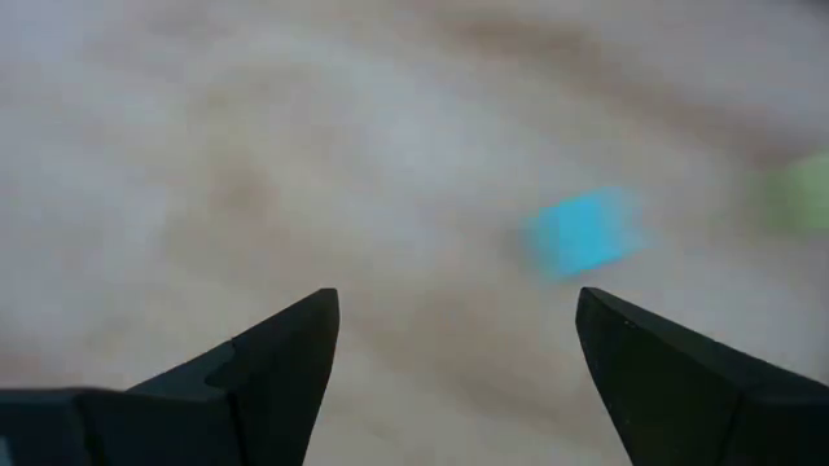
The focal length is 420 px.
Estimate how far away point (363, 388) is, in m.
0.195
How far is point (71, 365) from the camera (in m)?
0.205
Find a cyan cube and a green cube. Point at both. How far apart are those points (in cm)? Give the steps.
Cyan cube: at (583, 231), depth ~ 16.8 cm
Green cube: at (797, 193), depth ~ 19.2 cm
Difference in the image plane ~ 11.0 cm
Depth difference = 19.2 - 16.8 = 2.4 cm
Straight-line distance = sqrt(difference in the image plane**2 + depth difference**2) = sqrt(11.0**2 + 2.4**2) = 11.3 cm
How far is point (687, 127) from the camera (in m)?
0.199
